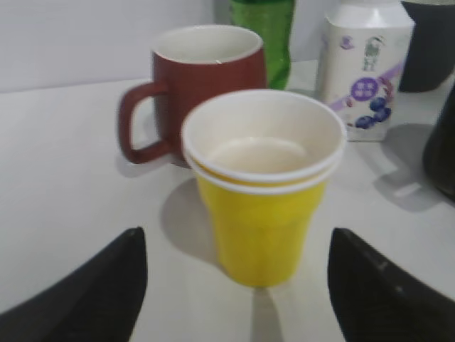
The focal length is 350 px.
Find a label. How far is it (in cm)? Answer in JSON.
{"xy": [362, 60], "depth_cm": 24.6}
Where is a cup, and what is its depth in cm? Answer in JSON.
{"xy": [215, 70], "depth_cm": 21.7}
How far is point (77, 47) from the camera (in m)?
0.38
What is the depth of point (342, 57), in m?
0.25
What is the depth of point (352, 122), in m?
0.27
